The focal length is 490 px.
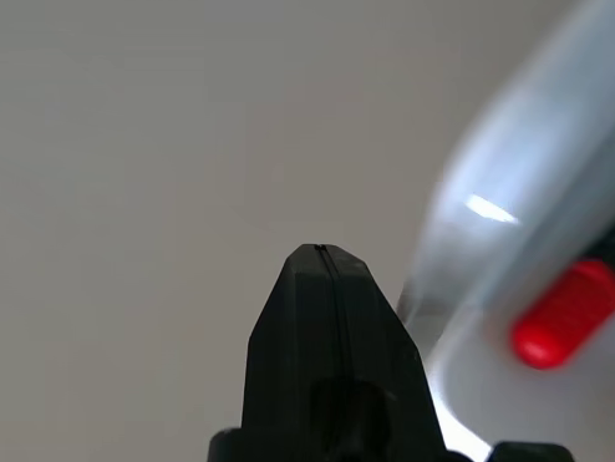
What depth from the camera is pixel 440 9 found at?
0.743 feet

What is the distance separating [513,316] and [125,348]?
0.402 feet

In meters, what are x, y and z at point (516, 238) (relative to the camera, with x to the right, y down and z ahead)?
(0.064, 0.002, 0.154)

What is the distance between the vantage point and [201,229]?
0.590 feet

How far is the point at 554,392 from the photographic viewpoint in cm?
13.7

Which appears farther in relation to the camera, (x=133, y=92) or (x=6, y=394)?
(x=133, y=92)

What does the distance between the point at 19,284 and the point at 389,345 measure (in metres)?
0.155

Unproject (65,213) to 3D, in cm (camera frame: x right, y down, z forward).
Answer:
(-9.6, -0.7, 19.1)

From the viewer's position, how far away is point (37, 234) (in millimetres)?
188

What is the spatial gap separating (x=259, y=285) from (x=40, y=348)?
0.258 feet

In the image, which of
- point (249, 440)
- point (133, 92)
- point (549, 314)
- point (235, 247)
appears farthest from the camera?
point (133, 92)

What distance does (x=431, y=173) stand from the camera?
181 mm

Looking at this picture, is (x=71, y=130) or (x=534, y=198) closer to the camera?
(x=534, y=198)

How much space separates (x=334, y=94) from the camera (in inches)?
8.13

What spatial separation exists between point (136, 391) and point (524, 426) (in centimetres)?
11.4

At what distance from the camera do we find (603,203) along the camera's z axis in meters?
0.162

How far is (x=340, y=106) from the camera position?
0.202m

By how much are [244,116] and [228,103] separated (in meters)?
0.011

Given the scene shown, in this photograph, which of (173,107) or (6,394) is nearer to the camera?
(6,394)

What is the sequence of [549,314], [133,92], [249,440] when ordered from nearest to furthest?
[249,440], [549,314], [133,92]

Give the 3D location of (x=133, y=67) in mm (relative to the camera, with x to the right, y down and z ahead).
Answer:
(-81, -76, 229)

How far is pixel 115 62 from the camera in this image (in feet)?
0.763

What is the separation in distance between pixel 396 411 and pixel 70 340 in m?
0.136
